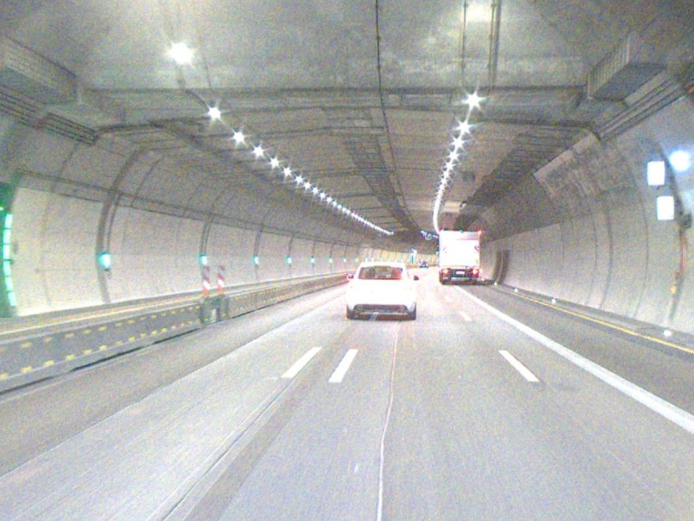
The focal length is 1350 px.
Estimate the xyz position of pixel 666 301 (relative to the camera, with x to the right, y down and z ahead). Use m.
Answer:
(7.59, 0.93, 31.67)

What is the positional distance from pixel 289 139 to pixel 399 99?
9.44 metres

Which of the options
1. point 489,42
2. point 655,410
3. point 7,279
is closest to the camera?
point 655,410

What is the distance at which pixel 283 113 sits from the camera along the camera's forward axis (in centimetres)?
3575

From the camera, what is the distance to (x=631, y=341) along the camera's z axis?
87.0 feet

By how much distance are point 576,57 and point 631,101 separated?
1588 millimetres

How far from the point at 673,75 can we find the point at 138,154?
69.0ft

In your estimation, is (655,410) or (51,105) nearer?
(655,410)

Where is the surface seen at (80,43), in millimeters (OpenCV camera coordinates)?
(-5680, -4405, 29249)

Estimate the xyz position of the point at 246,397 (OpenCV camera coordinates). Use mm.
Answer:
(-1118, 1460, 15224)

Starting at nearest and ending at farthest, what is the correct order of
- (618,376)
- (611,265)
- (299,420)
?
(299,420)
(618,376)
(611,265)

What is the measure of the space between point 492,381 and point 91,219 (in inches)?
986

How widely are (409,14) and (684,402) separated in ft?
51.5

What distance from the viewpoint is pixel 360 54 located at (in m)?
30.1

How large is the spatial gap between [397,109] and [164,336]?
1228 cm

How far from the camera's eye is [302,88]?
31219 mm

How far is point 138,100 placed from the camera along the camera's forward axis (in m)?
33.2

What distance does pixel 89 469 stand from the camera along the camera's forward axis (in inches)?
399

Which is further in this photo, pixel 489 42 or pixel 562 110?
pixel 562 110

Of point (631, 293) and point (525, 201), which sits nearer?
point (631, 293)

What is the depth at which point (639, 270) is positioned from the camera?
36.3 meters

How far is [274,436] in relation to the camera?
1188 cm

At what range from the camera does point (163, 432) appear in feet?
39.9
